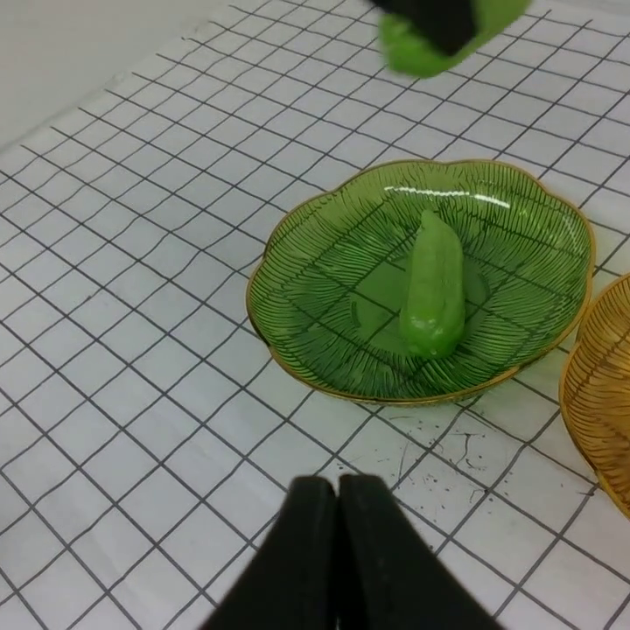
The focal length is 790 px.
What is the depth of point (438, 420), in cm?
53.1
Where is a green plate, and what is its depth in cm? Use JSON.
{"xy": [326, 287], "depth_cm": 63.6}
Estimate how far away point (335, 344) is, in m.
0.59
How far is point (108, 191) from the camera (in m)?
0.80
